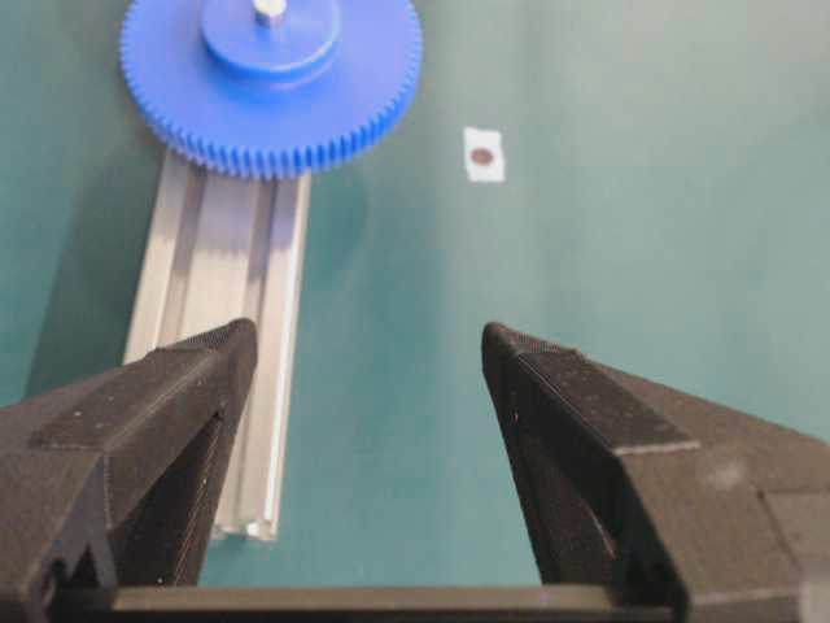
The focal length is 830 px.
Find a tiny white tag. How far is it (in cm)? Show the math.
Location: (483, 143)
Opposite edges: (464, 155), (503, 155)
Size in pixels = 503 − 464 = 39 px
Actual size ≈ 1.9 cm
Depth = focal length × actual size / size in pixels = 830 × 1.9 / 39 = 40.4 cm
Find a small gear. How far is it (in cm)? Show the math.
Location: (263, 90)
Opposite edges: (130, 89), (415, 89)
Size in pixels = 415 − 130 = 285 px
Actual size ≈ 11.4 cm
Depth = focal length × actual size / size in pixels = 830 × 11.4 / 285 = 33.2 cm
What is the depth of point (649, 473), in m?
0.090
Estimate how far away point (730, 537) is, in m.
0.087
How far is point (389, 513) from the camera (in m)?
0.314
